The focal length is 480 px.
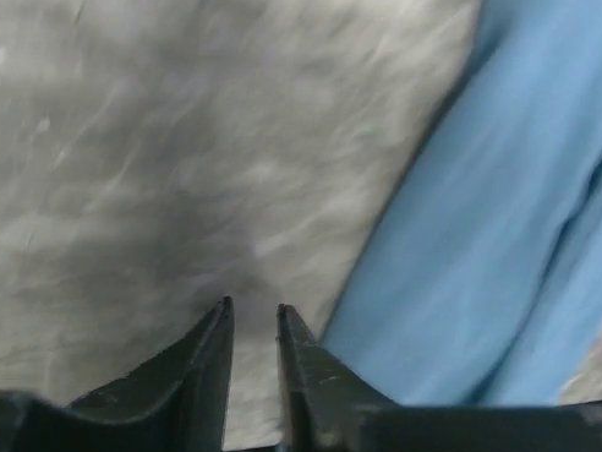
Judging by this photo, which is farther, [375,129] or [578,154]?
[578,154]

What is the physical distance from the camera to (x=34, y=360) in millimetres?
128

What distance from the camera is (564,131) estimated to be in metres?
0.172

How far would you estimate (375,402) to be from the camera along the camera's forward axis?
3.02 inches

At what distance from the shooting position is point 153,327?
0.141m

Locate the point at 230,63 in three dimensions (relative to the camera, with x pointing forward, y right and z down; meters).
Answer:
(0.116, -0.017, -0.039)

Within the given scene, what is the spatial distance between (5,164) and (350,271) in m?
0.109

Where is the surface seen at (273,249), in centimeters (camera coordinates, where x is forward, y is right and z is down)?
(14.8, -0.9, 0.7)

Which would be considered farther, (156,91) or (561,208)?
(561,208)

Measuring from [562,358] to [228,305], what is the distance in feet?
0.653

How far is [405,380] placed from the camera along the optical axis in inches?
7.90

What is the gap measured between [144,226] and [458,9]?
0.104 m

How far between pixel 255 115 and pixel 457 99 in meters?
0.066

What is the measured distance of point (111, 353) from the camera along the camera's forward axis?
0.455 ft

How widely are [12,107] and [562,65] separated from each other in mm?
157

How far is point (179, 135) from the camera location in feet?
0.389

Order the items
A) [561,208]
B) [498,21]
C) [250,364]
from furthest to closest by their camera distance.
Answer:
[561,208]
[250,364]
[498,21]

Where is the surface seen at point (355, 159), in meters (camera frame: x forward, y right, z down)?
(0.146, 0.016, -0.020)

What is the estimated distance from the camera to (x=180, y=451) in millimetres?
62

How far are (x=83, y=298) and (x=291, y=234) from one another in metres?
0.063

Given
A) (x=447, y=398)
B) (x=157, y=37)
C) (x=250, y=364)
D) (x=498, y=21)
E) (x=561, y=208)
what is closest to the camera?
(x=157, y=37)

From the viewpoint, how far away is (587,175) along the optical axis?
194 mm

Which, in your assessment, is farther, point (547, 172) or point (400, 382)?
point (400, 382)
